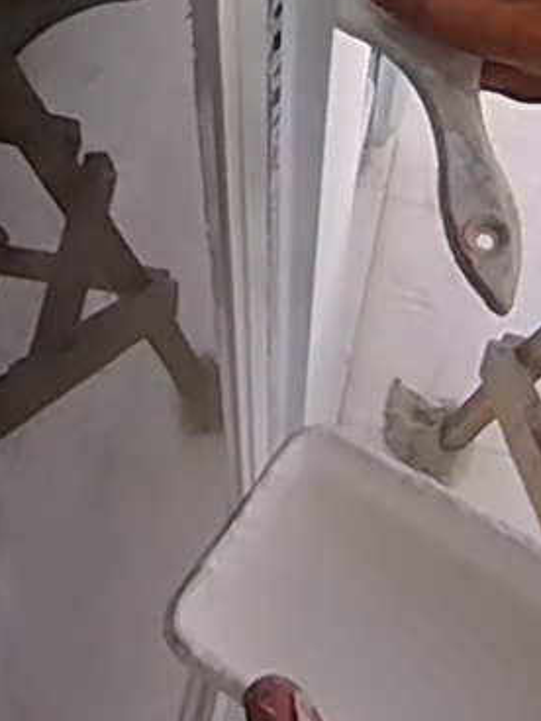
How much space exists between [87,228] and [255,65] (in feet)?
3.299

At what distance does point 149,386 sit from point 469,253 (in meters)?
1.681

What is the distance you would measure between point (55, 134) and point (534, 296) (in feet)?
4.180

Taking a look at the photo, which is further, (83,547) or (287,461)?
(83,547)

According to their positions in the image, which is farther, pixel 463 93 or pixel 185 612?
pixel 463 93

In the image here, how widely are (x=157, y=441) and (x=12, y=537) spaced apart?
46.5cm

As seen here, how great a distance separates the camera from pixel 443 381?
2172 millimetres

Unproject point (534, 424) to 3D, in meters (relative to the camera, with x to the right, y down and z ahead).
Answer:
(0.285, 0.068, 1.271)

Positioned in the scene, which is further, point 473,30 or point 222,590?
point 473,30

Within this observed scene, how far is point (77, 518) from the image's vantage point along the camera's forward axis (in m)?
2.440

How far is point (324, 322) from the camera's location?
6.852ft

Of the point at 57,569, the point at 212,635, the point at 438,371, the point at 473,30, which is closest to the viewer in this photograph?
the point at 212,635

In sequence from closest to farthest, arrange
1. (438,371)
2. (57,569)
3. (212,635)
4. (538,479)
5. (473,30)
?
(212,635)
(473,30)
(538,479)
(438,371)
(57,569)

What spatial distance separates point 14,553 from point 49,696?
289mm

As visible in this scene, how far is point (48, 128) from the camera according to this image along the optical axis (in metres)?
1.301

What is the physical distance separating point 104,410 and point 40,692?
62.8 cm

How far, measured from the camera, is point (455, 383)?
2176mm

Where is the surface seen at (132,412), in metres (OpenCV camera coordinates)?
(-0.251, 0.093, 2.087)

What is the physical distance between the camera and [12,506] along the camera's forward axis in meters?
2.394

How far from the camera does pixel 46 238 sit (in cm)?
173.0

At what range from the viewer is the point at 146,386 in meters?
2.076

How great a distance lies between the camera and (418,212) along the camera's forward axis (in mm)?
2206

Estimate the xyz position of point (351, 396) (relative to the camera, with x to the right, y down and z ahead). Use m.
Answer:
(0.144, 0.063, 2.075)
